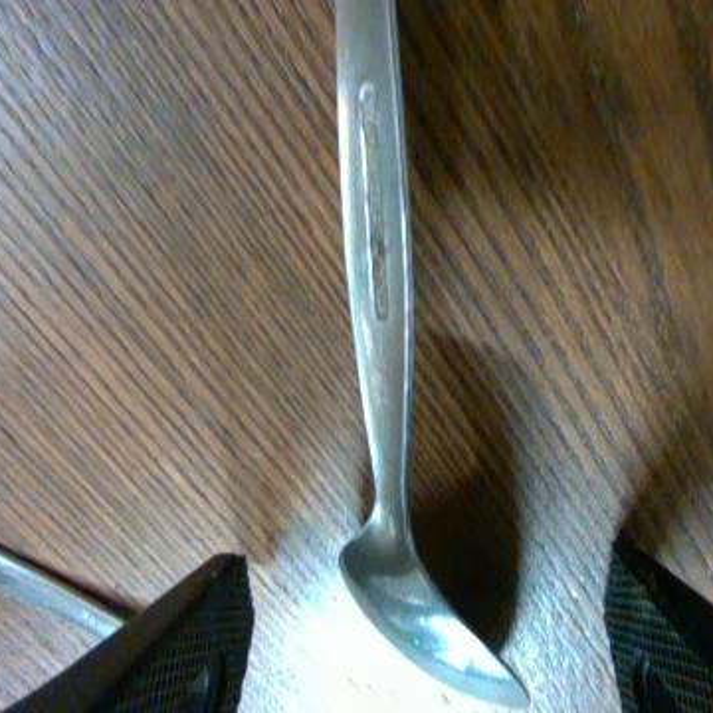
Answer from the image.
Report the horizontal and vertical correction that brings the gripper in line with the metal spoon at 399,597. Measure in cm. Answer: left by 0.4 and down by 0.6
